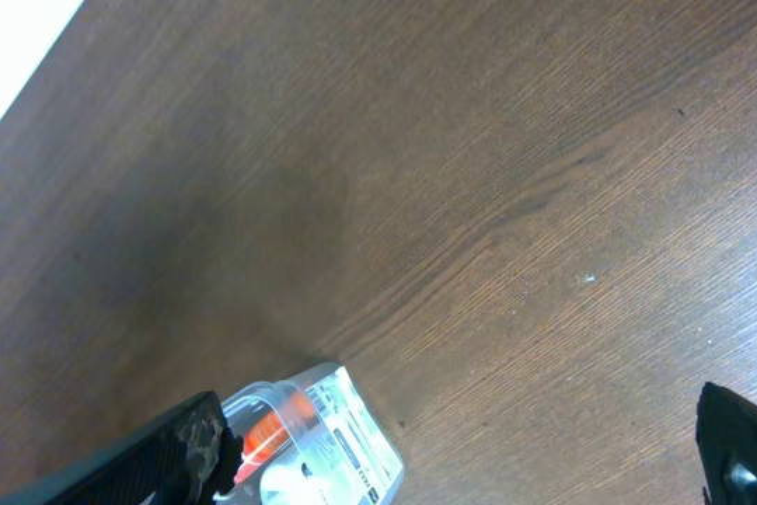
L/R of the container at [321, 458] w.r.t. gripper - Left.
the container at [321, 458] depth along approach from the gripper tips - 13 cm.
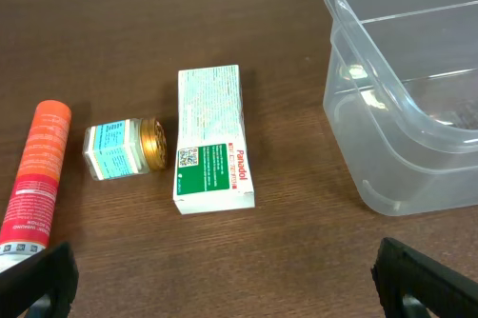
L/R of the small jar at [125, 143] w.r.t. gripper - Left.
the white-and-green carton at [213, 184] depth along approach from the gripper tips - 10 cm.
